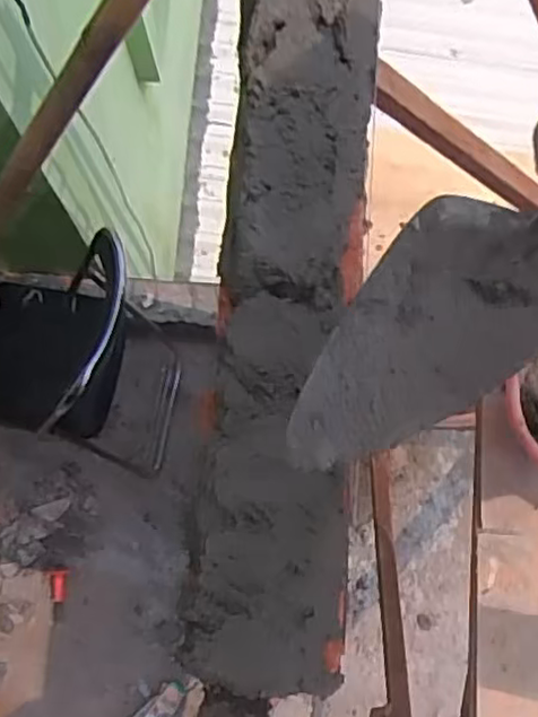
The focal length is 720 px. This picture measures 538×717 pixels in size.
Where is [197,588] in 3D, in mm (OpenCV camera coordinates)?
(-45, 145, 438)

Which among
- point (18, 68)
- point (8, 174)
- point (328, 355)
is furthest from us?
point (8, 174)

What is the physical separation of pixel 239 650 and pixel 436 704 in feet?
5.667

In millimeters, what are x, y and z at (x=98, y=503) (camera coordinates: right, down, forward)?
(-500, 429, 2103)

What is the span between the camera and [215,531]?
0.445 meters

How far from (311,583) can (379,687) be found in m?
1.709

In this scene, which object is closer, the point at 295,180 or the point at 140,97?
the point at 295,180

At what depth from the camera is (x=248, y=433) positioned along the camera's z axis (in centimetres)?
46.5

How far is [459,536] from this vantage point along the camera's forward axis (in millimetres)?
2067

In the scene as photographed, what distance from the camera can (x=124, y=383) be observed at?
2.254 meters

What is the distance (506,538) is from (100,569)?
1.469 metres

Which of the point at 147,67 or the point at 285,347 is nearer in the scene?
the point at 285,347

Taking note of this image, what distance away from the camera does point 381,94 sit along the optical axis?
3.948ft

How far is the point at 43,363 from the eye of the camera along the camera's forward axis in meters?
1.817

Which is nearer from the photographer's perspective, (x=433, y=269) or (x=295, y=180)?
(x=433, y=269)

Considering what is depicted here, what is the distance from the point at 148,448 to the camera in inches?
89.49

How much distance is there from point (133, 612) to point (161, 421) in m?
0.595

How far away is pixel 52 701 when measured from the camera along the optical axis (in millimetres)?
1952

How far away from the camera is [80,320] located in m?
1.883

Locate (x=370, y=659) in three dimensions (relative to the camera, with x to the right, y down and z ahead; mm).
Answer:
(291, 869, 1959)

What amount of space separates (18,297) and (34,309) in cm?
5.5

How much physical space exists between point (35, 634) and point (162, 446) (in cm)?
64.7

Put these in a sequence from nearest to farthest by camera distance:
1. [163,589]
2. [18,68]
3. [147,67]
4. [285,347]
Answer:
1. [285,347]
2. [18,68]
3. [163,589]
4. [147,67]
